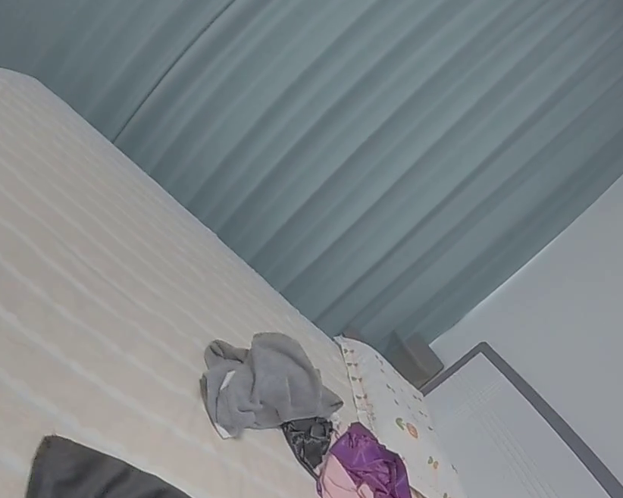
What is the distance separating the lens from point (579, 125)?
1.716 m

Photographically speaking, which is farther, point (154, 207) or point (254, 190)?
point (254, 190)

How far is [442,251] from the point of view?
1795mm

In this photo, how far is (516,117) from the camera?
5.563 ft

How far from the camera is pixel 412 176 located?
1.717 m

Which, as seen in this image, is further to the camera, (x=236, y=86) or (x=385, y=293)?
(x=385, y=293)

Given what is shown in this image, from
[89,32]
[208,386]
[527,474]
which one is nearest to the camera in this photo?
[208,386]

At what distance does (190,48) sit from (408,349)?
1598mm

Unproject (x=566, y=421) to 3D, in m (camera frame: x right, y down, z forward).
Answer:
(0.797, 0.466, 1.010)

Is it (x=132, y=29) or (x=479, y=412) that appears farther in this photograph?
(x=132, y=29)

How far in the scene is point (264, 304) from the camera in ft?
3.806

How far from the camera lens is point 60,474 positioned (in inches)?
9.63

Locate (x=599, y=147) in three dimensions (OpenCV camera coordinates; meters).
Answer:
(1.372, -0.568, 1.740)

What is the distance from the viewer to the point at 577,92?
5.522 ft

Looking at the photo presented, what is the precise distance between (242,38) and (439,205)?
41.68 inches

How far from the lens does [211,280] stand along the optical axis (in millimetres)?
960

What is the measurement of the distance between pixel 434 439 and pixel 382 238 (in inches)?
35.84

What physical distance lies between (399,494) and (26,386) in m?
0.580

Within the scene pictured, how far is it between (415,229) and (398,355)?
58.7 cm

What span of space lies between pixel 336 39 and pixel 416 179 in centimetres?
65.5

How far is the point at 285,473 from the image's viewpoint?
1.743ft

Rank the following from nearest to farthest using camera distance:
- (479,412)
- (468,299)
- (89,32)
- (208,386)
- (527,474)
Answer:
(208,386), (527,474), (479,412), (89,32), (468,299)

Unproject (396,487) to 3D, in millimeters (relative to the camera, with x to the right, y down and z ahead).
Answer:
(151, 383, 564)
